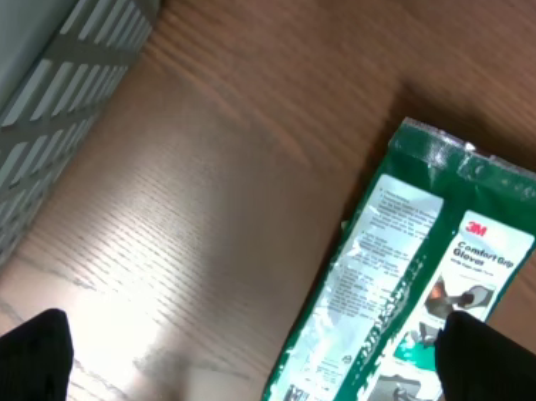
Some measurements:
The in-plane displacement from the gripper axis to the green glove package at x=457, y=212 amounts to 0.153 meters to the right and 0.105 meters down.
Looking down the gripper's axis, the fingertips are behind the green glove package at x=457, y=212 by 0.224 meters.
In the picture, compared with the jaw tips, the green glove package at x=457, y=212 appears higher.
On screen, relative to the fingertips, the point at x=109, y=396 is lower.
